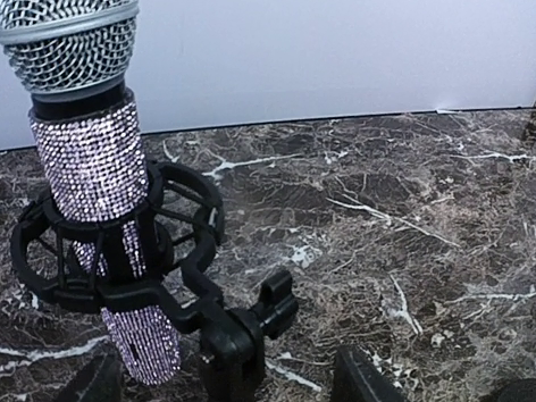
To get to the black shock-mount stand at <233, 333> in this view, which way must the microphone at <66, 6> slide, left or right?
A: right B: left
A
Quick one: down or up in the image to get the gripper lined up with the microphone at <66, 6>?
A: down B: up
B
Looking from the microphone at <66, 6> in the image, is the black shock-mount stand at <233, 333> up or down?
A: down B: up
A
